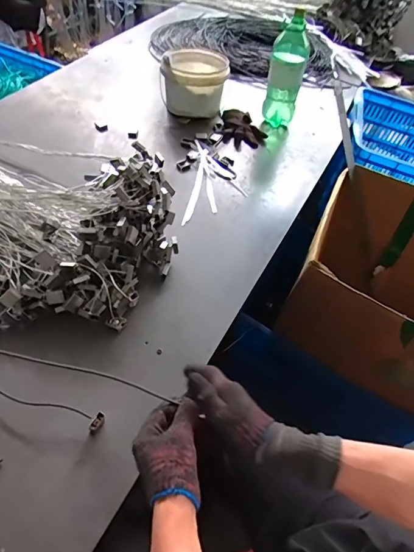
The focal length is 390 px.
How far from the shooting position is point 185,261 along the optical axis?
0.874 meters

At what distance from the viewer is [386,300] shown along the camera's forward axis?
1387 mm

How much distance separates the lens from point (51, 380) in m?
0.648

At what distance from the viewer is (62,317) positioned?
714 mm

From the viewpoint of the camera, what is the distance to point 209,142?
120.2 cm

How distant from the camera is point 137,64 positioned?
159.6cm

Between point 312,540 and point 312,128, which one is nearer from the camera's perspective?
point 312,540

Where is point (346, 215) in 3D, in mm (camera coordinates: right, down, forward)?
(438, -189, 1222)

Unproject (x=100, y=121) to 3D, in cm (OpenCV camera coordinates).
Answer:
(-34.4, -49.8, 125.1)

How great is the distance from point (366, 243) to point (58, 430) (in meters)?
1.056

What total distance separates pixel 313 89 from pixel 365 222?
2.636 feet

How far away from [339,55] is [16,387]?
197.1cm

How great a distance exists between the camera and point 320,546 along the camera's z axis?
508 millimetres

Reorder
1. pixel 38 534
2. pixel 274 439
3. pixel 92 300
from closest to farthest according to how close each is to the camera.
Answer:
pixel 274 439 < pixel 38 534 < pixel 92 300

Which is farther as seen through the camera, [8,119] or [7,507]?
[8,119]

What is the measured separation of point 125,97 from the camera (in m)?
1.390

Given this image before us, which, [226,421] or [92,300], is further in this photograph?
[92,300]

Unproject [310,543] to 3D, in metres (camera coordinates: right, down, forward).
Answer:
(0.137, 0.353, 0.513)

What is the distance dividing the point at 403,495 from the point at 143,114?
124.8cm

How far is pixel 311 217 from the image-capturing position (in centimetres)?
152.5

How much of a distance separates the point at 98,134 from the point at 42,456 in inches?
36.95

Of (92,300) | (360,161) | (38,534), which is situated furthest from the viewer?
(360,161)

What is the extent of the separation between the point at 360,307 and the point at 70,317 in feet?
2.000
